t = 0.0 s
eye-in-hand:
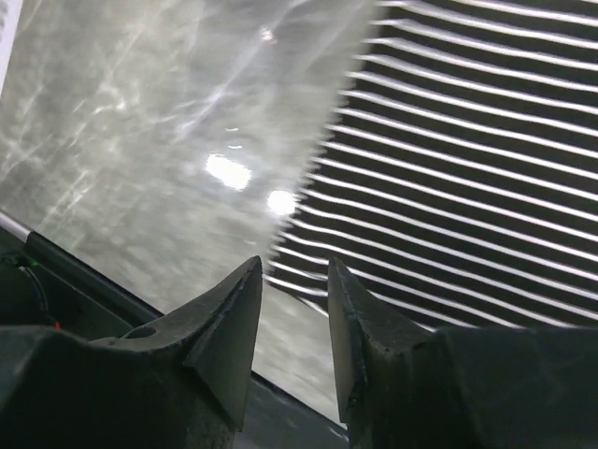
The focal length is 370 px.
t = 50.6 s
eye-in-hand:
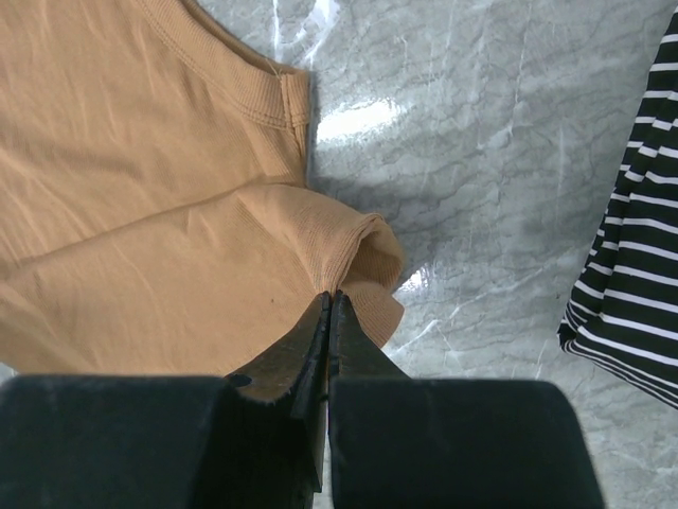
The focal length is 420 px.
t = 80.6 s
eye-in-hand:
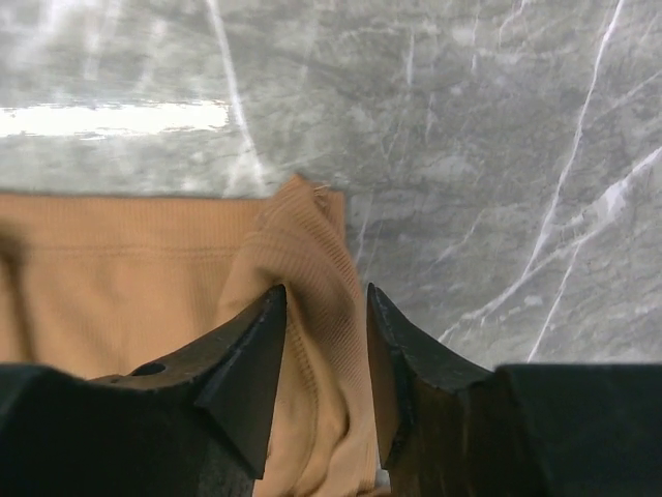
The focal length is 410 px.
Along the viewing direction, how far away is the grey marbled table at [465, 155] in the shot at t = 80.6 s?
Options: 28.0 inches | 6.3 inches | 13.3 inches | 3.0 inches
6.3 inches

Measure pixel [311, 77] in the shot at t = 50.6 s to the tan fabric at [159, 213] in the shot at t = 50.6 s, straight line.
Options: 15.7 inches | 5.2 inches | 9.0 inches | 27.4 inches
5.2 inches

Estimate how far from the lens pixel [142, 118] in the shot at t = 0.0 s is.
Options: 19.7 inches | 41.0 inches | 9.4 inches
9.4 inches

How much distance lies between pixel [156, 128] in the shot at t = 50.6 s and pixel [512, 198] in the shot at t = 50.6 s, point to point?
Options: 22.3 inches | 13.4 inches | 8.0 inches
8.0 inches

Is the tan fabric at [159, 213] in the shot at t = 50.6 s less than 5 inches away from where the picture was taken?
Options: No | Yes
No

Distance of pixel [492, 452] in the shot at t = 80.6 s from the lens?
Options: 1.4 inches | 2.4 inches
1.4 inches

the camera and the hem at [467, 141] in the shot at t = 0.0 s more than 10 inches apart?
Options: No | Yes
No

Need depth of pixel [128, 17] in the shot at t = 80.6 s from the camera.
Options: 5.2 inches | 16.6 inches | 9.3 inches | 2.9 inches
5.2 inches

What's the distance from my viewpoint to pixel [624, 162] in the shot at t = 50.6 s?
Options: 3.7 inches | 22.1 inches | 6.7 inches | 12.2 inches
6.7 inches

